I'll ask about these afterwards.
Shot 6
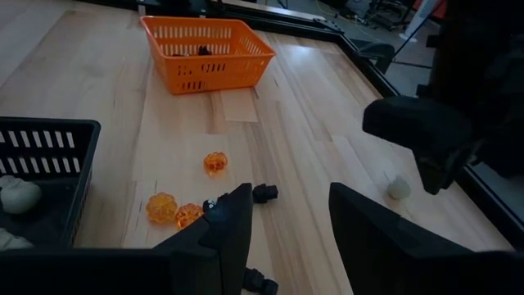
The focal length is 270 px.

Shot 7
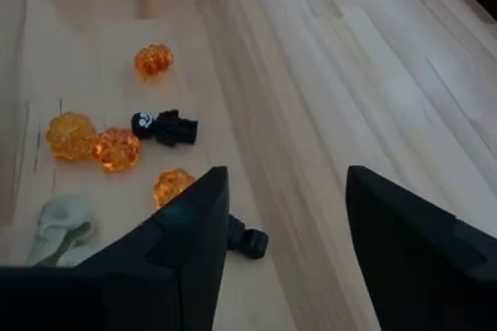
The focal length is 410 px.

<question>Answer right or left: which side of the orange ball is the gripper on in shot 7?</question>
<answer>right</answer>
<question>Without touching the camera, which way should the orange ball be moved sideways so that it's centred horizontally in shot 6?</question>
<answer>right</answer>
